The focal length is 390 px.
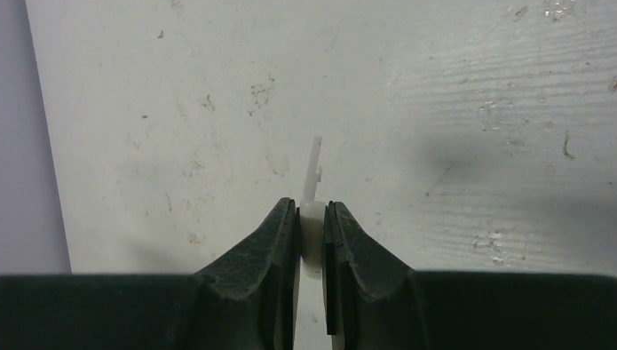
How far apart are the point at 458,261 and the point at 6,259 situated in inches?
30.11

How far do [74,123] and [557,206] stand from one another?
622mm

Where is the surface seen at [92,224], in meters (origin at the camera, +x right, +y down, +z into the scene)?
(-0.323, 0.073, 0.586)

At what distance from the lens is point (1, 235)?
66.2 centimetres

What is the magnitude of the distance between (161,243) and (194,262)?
68 mm

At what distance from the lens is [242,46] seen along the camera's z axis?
278mm

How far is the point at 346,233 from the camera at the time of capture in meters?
0.106

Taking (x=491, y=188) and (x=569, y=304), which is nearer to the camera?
(x=569, y=304)

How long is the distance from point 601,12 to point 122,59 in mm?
434

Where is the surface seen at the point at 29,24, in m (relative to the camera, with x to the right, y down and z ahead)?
(-0.490, -0.265, 0.674)

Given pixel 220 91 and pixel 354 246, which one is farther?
pixel 220 91

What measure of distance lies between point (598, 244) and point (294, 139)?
173 millimetres

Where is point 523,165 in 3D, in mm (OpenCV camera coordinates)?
(92, -4, 162)

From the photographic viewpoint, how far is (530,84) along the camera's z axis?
155mm

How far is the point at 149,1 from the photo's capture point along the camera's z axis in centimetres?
36.1

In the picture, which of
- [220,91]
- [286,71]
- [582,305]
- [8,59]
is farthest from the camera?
[8,59]

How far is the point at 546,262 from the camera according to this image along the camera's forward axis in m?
0.162

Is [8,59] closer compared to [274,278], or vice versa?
[274,278]

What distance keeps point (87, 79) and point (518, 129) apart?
0.526m

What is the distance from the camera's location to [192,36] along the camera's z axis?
32.2 centimetres

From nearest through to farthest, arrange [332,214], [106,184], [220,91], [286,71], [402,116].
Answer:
1. [332,214]
2. [402,116]
3. [286,71]
4. [220,91]
5. [106,184]

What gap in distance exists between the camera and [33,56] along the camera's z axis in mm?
680

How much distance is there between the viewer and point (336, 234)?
0.353 ft
